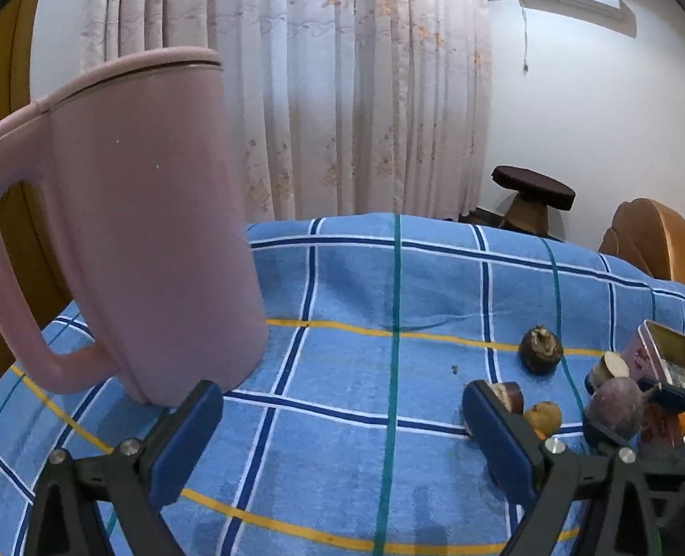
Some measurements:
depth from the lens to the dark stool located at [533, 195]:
158 cm.
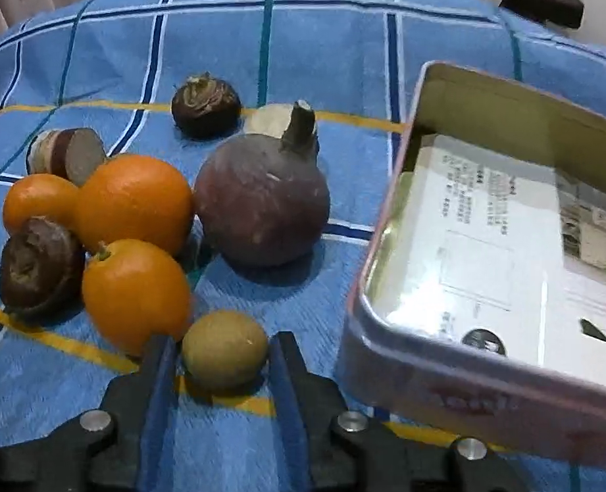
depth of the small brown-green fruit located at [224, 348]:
11 cm.
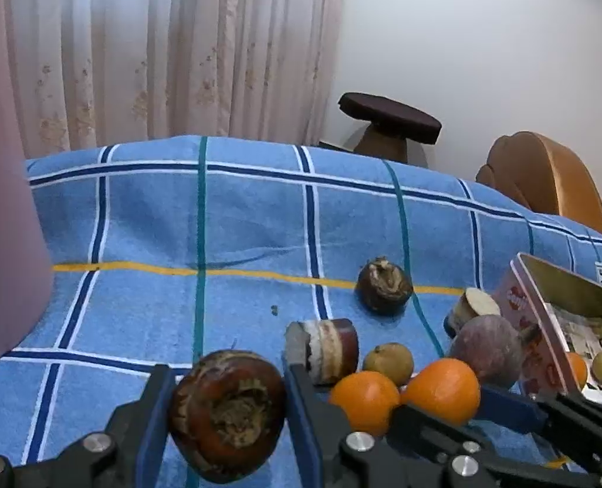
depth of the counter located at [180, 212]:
24 cm.
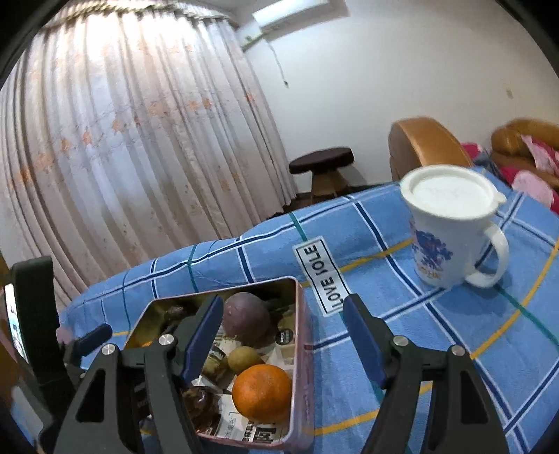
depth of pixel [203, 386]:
15 cm.
